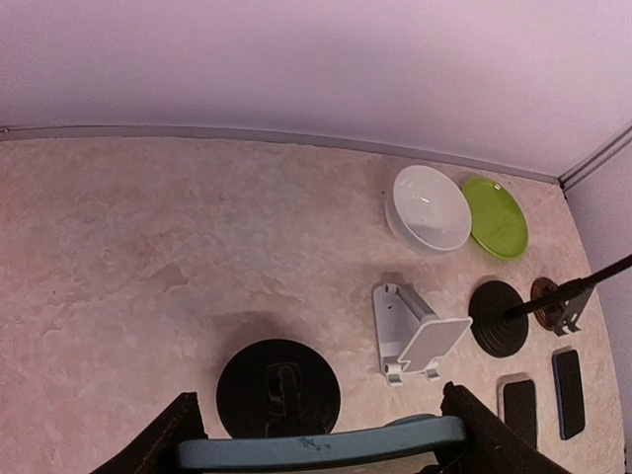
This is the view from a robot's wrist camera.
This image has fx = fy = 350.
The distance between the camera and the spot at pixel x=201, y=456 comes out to 6cm.
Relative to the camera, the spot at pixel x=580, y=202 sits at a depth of 68cm.
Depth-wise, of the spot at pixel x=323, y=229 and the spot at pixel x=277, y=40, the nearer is the spot at pixel x=277, y=40.
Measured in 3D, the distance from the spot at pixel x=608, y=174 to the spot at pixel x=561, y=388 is 51cm.
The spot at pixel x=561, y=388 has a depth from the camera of 42cm.
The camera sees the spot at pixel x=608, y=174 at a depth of 60cm.
